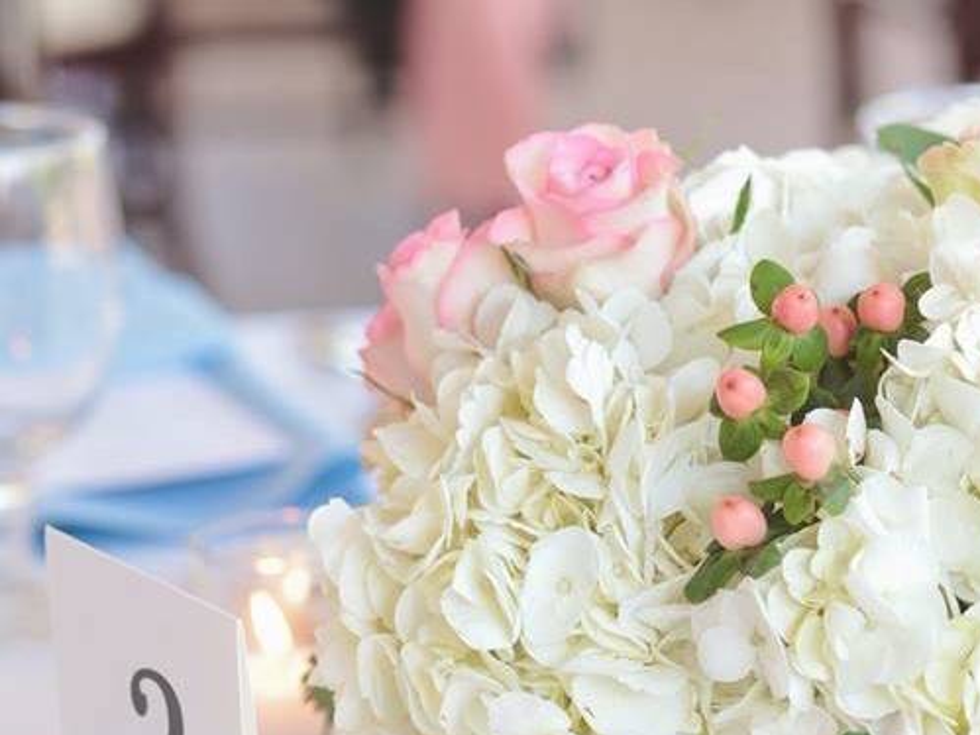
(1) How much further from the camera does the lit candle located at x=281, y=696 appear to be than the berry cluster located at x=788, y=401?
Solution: About 9.7 inches.
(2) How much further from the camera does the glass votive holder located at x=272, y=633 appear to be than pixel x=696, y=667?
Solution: About 10.9 inches.
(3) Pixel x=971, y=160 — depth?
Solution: About 33.2 inches.
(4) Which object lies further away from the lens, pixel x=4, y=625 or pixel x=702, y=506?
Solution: Pixel x=4, y=625.
